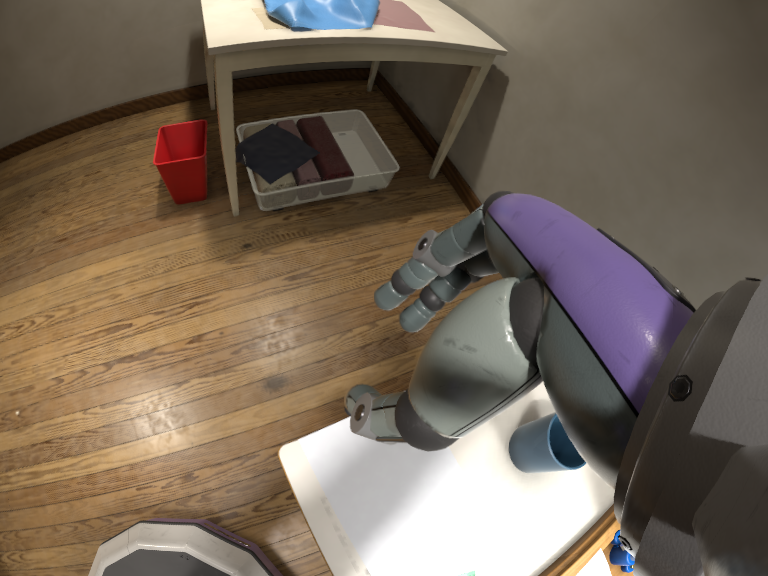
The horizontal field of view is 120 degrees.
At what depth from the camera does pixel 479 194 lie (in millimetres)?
1636

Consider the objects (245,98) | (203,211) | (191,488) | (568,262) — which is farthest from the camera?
(245,98)

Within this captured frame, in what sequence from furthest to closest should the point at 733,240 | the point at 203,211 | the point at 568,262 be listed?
the point at 203,211 → the point at 733,240 → the point at 568,262

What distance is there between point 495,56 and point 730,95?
87.2cm

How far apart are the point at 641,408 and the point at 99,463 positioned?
1350mm

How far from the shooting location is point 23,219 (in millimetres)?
1126

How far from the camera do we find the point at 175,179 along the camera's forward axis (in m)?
1.225

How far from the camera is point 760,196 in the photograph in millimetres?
569

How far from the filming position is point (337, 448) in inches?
15.13

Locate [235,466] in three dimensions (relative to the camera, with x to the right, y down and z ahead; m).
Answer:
(-0.452, 0.544, 0.968)

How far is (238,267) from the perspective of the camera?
1.297 metres

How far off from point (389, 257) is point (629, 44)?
3.875 ft

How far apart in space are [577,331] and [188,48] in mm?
2143

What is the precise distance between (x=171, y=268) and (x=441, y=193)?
4.116 ft

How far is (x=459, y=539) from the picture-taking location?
35.6 cm

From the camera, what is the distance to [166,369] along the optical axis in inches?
41.42

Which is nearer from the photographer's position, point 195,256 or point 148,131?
point 195,256

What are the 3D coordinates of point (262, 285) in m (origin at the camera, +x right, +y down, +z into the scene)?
(-0.441, -0.009, 1.286)

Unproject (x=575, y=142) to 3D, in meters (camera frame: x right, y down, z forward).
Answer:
(0.663, -0.504, 1.088)

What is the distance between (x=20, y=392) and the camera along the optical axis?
82.9cm

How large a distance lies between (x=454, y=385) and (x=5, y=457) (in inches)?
62.83

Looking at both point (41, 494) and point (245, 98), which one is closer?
point (41, 494)

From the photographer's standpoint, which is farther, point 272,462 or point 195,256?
point 195,256
